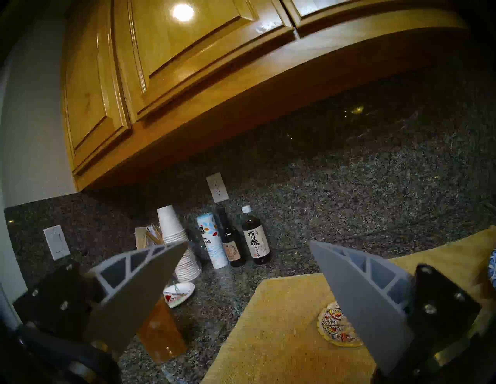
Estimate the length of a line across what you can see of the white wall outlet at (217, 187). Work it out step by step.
Real size ~ 11.1 cm
Edge pixels: (212, 174), (222, 201)
Size in the image = sqrt((222 - 212)**2 + (201 - 174)**2) = 29 px
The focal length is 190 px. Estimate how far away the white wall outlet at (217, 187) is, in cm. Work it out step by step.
Distance = focal length * real size / size in the image = 190 * 11.1 / 29 = 72.7 cm
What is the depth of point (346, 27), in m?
0.272
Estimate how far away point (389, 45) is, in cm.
28.9
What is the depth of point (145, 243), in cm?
80.3
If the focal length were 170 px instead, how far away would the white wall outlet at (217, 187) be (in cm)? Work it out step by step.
Distance = focal length * real size / size in the image = 170 * 11.1 / 29 = 65.1 cm
